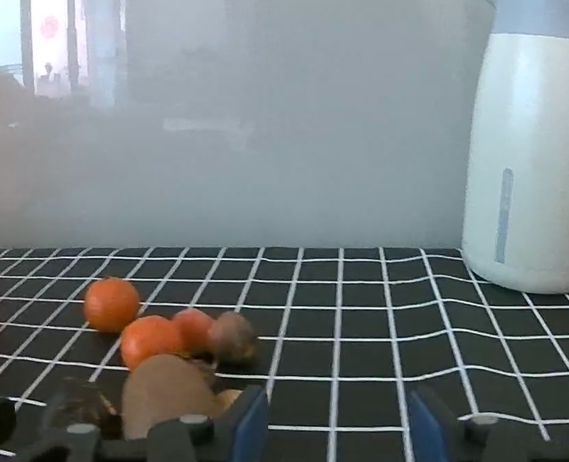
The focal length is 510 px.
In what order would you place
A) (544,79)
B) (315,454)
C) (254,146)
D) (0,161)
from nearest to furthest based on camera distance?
(315,454), (544,79), (254,146), (0,161)

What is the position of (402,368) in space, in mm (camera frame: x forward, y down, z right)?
(297, 83, 71)

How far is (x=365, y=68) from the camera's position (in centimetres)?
46.4

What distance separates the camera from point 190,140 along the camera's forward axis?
509mm

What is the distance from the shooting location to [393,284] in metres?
0.411

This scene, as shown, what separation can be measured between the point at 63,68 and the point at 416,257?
1.372 feet

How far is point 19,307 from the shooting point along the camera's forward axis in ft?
1.306

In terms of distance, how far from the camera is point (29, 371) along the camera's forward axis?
0.307 m

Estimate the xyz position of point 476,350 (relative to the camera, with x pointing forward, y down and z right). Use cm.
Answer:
(30.5, 7.6, 12.2)

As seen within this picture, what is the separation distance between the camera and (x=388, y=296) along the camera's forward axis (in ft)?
1.282

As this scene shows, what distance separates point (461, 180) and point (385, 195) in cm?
7.7

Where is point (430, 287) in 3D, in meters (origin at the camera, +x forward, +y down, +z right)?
(0.398, 0.044, 0.117)

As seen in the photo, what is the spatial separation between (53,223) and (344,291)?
0.360 metres

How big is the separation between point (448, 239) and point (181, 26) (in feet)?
1.125

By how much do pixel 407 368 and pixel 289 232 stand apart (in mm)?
249

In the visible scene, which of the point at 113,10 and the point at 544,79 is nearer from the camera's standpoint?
the point at 544,79

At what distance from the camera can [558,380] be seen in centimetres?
26.8

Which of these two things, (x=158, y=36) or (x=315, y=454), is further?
(x=158, y=36)

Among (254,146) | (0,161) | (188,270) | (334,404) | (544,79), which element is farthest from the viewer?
(0,161)

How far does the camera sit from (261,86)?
484 millimetres

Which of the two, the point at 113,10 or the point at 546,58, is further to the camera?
the point at 113,10

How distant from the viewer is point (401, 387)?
28.0 centimetres

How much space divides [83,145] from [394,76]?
0.331m
